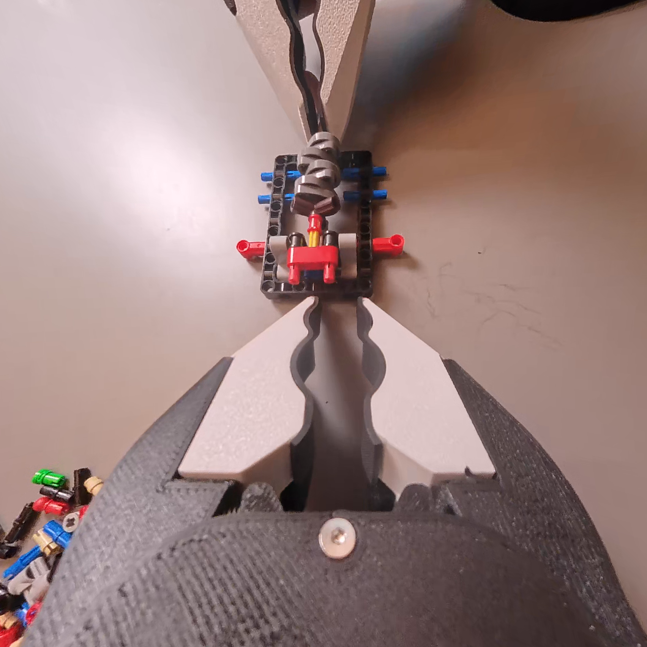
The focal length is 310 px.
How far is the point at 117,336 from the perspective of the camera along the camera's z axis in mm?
170

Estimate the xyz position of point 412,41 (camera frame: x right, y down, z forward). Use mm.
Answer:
(60, -188, 204)

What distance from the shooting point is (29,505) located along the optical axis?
0.478ft

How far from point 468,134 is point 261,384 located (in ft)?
0.62

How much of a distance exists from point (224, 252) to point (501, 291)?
0.491 feet

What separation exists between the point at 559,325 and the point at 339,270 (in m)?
0.11

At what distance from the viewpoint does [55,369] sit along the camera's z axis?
16.9cm

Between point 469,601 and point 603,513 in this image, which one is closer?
point 469,601

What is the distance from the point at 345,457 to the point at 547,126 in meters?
0.21

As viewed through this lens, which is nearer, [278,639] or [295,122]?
[278,639]

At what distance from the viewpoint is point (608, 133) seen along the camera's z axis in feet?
0.54

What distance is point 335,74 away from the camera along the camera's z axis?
14.0cm

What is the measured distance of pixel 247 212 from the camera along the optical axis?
0.600 ft

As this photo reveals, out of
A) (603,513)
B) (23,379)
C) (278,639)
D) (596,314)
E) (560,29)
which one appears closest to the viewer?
(278,639)

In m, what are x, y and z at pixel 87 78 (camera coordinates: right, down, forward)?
(-0.170, -0.177, 0.235)

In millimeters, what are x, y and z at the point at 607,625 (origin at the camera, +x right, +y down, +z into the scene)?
(41, 44, 41)

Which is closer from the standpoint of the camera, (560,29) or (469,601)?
(469,601)

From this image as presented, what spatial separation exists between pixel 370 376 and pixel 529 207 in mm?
134

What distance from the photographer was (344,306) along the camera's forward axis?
0.517 feet

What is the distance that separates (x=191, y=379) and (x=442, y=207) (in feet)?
0.53

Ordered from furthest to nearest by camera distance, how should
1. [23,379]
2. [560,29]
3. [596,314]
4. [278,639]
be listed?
[560,29] → [23,379] → [596,314] → [278,639]

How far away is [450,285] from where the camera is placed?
0.502 ft

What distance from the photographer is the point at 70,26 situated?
10.05 inches
